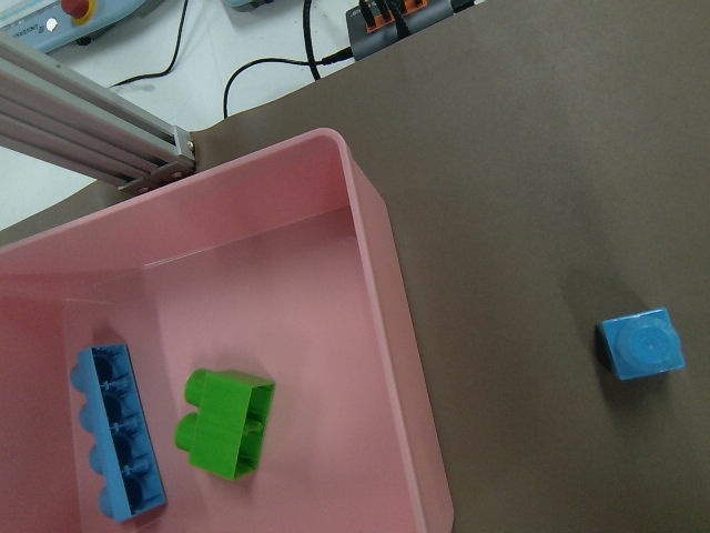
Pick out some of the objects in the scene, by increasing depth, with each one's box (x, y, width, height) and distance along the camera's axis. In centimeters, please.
- blue toy block: [599, 308, 87, 72], 24.6 cm
- green toy block: [175, 369, 100, 111], 34.3 cm
- blue toy block: [70, 345, 96, 177], 38.1 cm
- pink plastic bin: [0, 130, 453, 403], 38.2 cm

